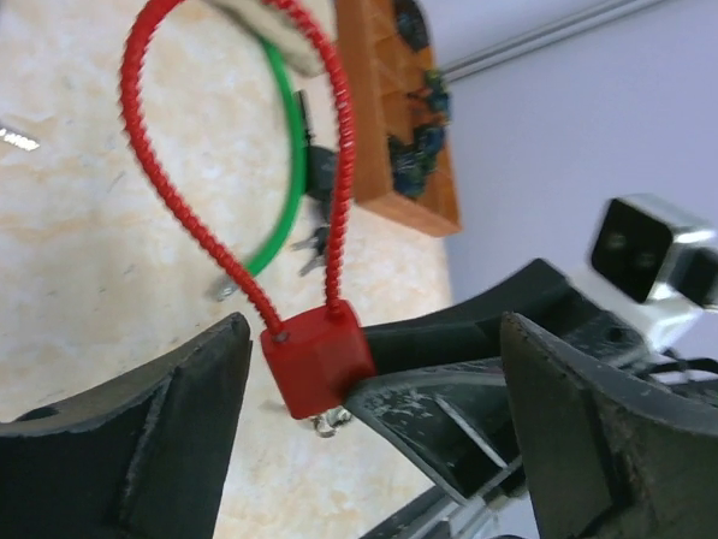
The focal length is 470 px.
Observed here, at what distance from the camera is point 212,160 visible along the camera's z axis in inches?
14.51

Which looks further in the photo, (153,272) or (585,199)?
(585,199)

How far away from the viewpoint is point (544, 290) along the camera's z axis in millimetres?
214

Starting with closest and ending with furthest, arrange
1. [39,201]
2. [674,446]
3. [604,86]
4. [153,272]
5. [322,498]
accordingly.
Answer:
[674,446] < [39,201] < [153,272] < [322,498] < [604,86]

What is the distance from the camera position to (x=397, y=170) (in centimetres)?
55.6

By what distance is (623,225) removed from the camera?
8.57 inches

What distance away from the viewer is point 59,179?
26.4 cm

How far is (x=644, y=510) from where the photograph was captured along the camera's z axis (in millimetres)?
68

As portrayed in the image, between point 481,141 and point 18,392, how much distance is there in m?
0.800

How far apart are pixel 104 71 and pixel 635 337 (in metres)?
0.334

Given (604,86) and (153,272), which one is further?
(604,86)

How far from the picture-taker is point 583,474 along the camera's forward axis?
0.288 feet

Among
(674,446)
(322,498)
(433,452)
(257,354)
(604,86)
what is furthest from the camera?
(604,86)

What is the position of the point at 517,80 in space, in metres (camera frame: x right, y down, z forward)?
(0.290, -0.346, 0.841)

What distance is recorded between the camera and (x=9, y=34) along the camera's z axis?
0.256m

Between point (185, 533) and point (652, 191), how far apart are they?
801mm

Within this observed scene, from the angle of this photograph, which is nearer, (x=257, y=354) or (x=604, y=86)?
(x=257, y=354)

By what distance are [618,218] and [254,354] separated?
0.271m

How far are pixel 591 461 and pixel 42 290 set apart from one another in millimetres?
264

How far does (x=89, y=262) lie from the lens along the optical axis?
0.888 ft

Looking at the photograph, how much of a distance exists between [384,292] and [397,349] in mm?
391

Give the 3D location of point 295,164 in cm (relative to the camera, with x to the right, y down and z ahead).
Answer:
(-6.1, -10.1, 45.4)

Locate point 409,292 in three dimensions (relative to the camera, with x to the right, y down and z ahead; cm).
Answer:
(6.9, 3.2, 64.5)
